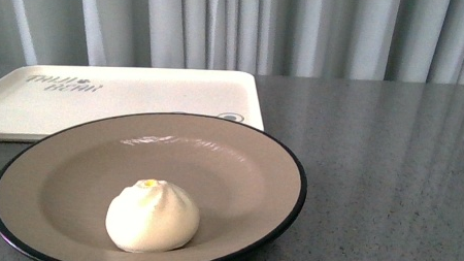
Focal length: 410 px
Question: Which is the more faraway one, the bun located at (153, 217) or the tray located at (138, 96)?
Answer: The tray

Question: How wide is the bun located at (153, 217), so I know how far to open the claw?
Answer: 5.7cm

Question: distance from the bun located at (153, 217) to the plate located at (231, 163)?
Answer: 13.4cm

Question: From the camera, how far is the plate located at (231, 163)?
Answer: 35.6cm

